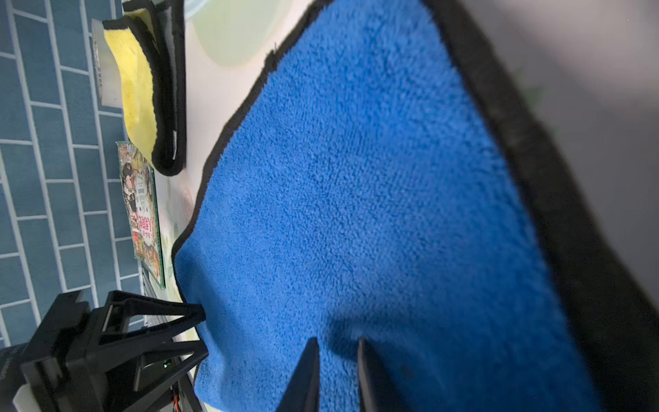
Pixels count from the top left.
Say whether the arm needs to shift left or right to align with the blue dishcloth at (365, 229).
right
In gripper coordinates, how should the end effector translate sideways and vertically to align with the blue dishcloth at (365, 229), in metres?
right by 0.012 m, then up by 0.044 m
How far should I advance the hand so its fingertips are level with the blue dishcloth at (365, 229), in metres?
0.013 m
